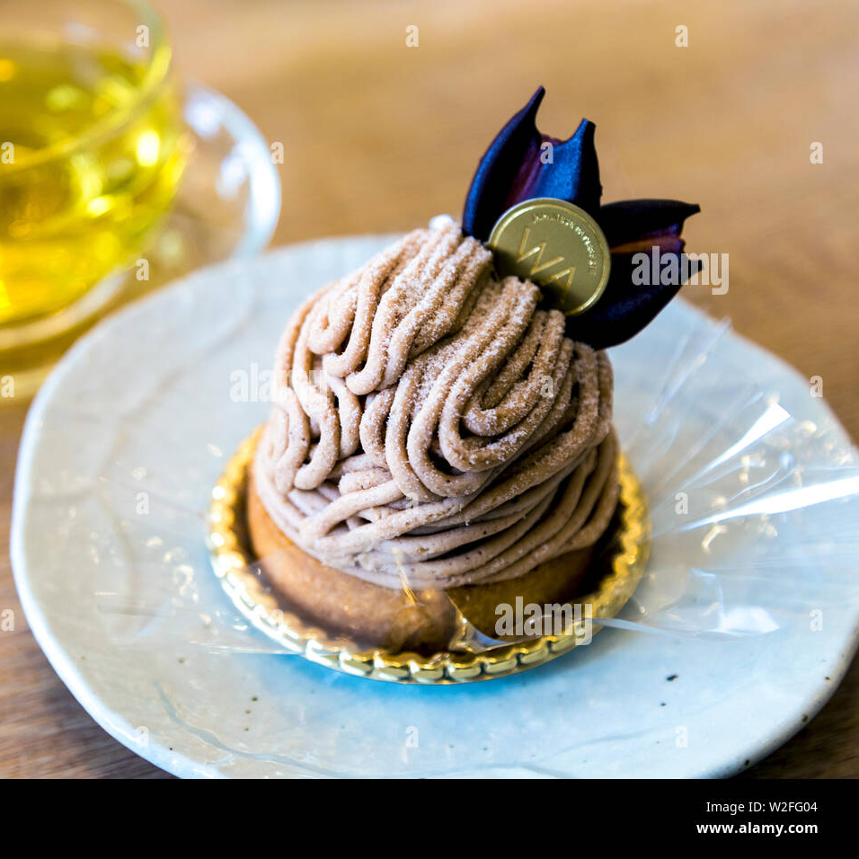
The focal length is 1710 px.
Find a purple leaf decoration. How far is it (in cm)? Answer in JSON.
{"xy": [583, 190], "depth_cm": 27.4}
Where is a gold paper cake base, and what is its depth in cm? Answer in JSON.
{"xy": [411, 664], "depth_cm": 28.1}
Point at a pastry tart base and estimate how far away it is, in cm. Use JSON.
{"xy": [411, 615], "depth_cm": 28.6}
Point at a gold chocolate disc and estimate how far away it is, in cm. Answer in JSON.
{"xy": [553, 252], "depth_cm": 28.0}
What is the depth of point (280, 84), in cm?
44.6
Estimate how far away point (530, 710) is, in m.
0.28
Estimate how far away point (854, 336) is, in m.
0.35
